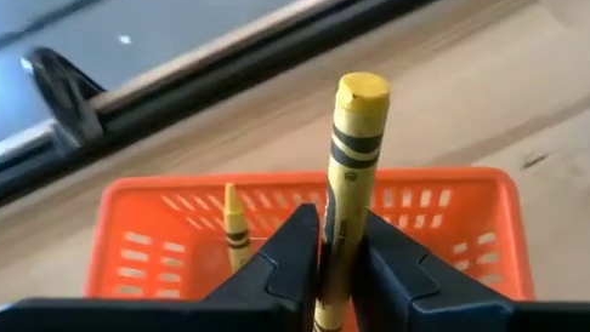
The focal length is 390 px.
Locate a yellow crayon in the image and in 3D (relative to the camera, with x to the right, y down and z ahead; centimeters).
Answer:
(352, 142), at (1.0, -0.4, 6.7)

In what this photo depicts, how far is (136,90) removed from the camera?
0.22 meters

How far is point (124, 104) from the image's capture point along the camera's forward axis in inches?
8.73

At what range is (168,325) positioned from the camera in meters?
0.03

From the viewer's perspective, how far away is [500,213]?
0.13 m

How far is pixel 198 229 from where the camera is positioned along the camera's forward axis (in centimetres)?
18.9

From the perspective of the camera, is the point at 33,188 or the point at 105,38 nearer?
the point at 33,188

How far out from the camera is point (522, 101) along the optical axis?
0.20m

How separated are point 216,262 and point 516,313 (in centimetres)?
16.9

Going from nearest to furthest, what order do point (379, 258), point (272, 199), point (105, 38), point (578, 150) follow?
1. point (379, 258)
2. point (272, 199)
3. point (578, 150)
4. point (105, 38)

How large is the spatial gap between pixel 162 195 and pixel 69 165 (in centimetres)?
10.1

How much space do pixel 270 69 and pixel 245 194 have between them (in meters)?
0.10

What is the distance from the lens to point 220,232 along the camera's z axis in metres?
0.19

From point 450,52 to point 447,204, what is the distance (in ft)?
0.34

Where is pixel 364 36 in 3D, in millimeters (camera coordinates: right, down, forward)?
(41, -75, 227)

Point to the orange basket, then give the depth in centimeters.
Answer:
[152,236], 17.3 centimeters

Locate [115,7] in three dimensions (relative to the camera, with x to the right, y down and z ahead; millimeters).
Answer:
(-699, -619, 1516)

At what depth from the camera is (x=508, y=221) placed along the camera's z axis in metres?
0.13

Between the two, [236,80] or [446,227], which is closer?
[446,227]
